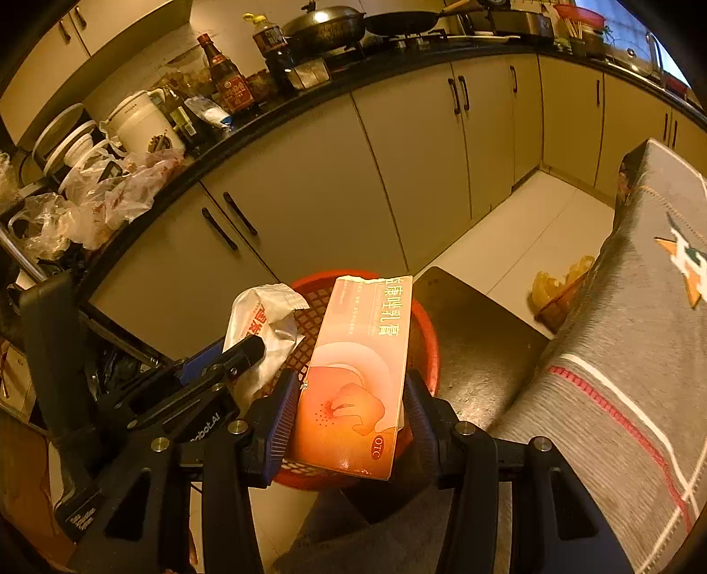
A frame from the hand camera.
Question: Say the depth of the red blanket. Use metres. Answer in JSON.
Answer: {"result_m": null}

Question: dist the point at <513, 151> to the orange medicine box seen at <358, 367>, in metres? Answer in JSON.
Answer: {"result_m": 1.328}

